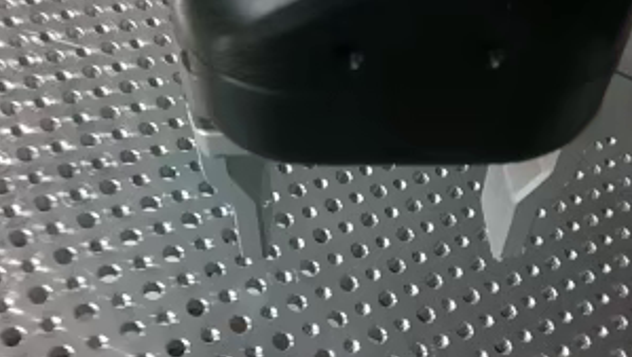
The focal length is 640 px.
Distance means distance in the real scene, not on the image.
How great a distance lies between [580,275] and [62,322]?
0.257m

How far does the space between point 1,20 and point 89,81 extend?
0.059 metres

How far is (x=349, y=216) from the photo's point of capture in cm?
32.5

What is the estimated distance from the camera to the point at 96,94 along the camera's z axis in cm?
33.5

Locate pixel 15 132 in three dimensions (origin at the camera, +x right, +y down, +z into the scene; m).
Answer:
(-0.142, -0.022, 0.310)

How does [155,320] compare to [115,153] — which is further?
[115,153]

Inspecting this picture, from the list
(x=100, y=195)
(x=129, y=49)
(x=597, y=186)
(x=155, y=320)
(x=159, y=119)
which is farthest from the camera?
(x=597, y=186)

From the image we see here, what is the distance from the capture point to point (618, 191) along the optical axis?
1.255ft

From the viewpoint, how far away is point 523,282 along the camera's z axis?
32.8cm

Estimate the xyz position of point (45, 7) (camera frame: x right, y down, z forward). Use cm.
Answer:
(-14.5, -9.1, 35.7)

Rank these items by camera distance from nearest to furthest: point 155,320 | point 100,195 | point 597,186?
point 155,320 → point 100,195 → point 597,186

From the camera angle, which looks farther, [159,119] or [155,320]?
[159,119]

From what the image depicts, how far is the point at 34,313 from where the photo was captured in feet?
0.856

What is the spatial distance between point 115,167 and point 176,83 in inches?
2.50

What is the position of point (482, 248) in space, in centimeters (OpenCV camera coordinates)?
(8.8, 3.7, 33.4)

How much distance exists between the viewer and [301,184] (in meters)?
0.329

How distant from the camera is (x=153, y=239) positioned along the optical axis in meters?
0.292

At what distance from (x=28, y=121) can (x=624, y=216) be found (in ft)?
1.069

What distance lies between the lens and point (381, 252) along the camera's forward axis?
317 mm

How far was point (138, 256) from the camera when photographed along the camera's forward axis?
28.6 cm

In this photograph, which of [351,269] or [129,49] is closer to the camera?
[351,269]

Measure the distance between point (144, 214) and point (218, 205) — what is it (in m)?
0.035

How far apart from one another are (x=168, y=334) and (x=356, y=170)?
0.435 ft
